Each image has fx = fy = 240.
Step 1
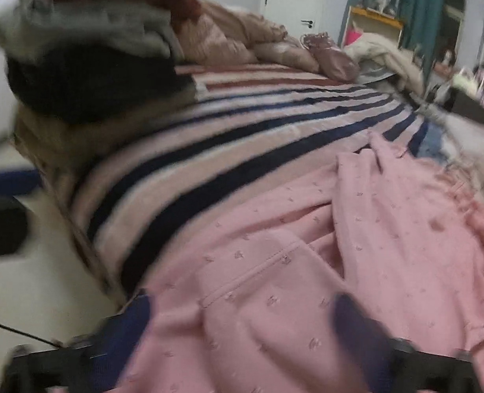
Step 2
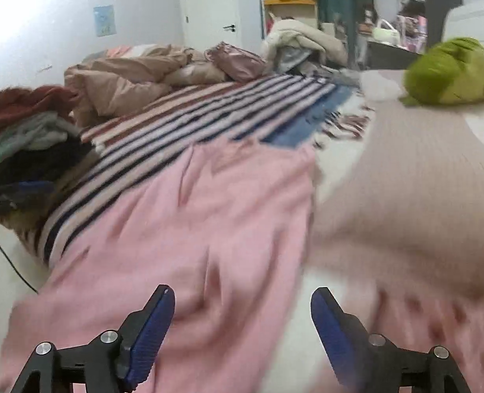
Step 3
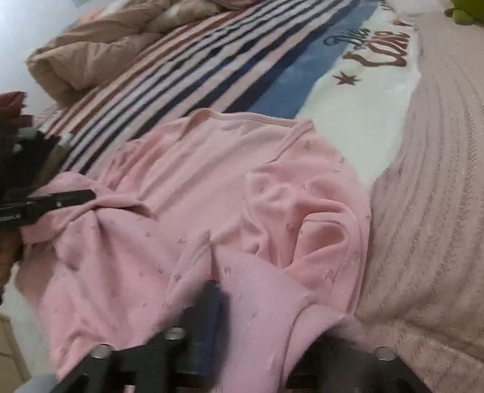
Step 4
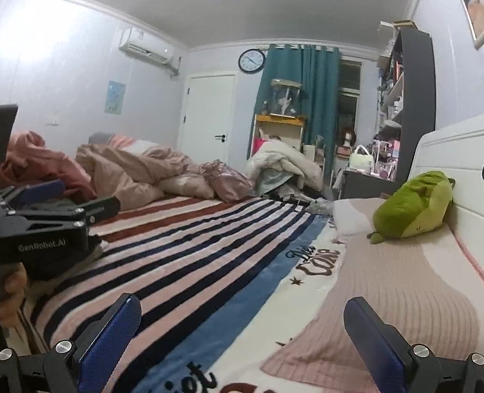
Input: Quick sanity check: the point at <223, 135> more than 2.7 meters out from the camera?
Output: Yes.
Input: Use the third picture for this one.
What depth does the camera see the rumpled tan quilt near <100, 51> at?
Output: Maybe 0.61 meters.
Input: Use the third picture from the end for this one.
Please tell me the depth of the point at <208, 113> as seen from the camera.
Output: The point at <208, 113> sits about 0.73 meters away.
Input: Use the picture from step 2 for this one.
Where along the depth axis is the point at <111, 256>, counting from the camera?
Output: Estimated at 0.26 meters.
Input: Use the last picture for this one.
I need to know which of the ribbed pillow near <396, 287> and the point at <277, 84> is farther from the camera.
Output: The point at <277, 84> is further away.
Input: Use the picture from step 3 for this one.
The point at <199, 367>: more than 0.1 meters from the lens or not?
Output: No.
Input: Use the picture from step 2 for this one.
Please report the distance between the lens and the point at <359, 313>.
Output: I'd estimate 0.18 meters.
